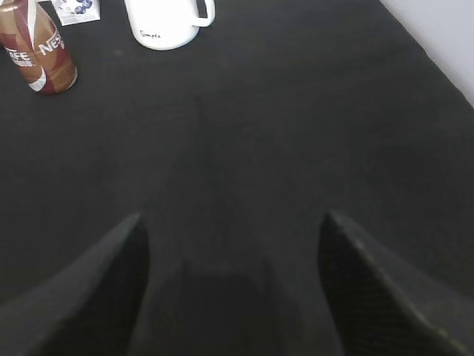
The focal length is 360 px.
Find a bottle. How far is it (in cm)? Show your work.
Pixel: (30, 37)
Edge pixels: (12, 58), (57, 29)
Size in pixels = √((57 - 12)² + (58 - 29)²) = 54 px
Real size ≈ 5.3 cm
Distance from the camera = focal length × real size / size in pixels = 360 × 5.3 / 54 = 35.3 cm
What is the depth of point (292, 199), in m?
0.300
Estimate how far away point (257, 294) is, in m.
0.260
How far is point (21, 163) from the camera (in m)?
0.345
